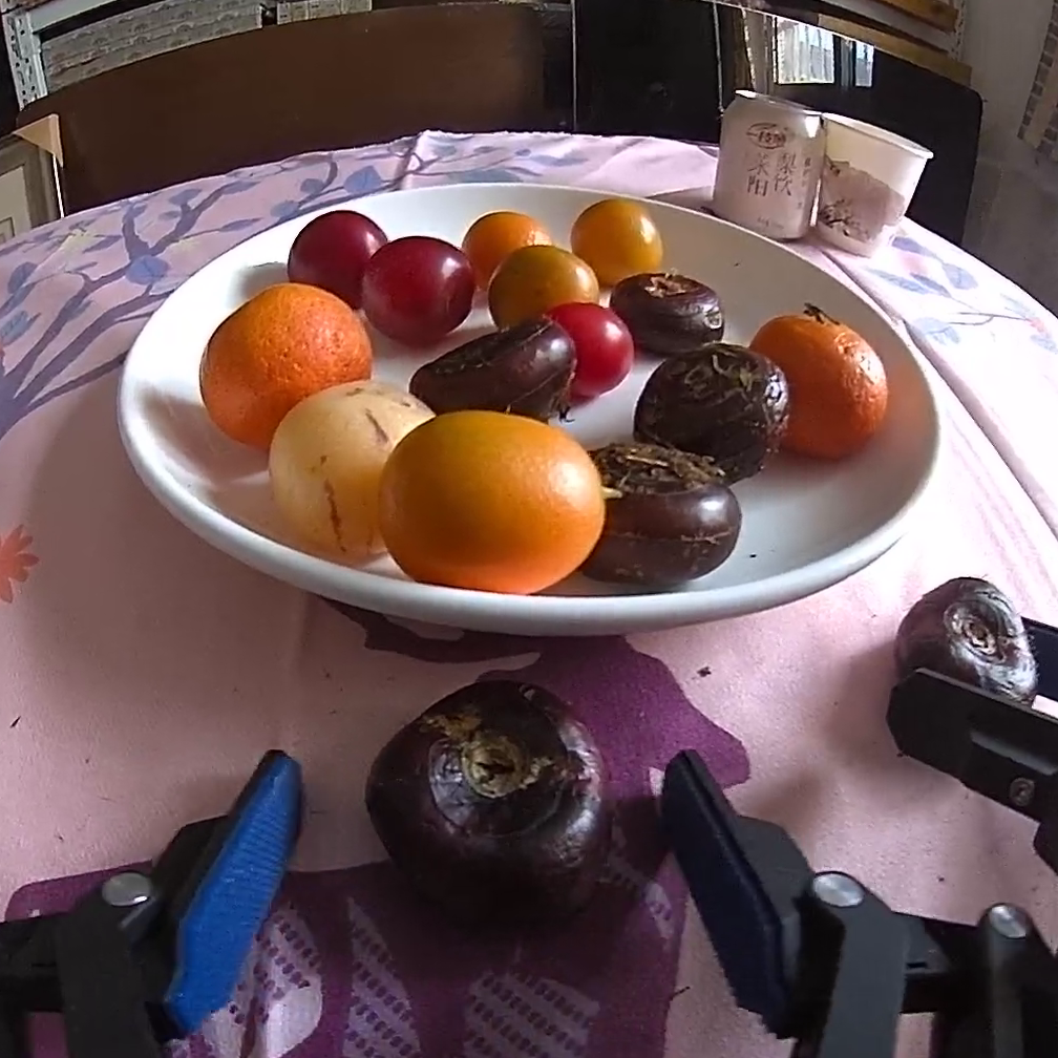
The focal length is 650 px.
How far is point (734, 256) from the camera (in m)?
0.235
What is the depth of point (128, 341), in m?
0.237
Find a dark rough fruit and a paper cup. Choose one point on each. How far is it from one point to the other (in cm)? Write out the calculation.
Dark rough fruit: pixel (485, 798), depth ≈ 10.1 cm
Paper cup: pixel (869, 177), depth ≈ 26.7 cm
Offset in the image plane ≈ 36.1 cm
Depth offset = 26.7 - 10.1 = 16.6 cm
Straight-line distance = √(offset in the image plane² + depth offset²) = √(36.1² + 16.6²) = 39.7 cm
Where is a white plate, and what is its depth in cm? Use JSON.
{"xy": [817, 523], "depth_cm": 14.9}
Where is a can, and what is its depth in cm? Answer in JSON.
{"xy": [770, 139], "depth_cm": 26.8}
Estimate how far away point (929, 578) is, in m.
0.155
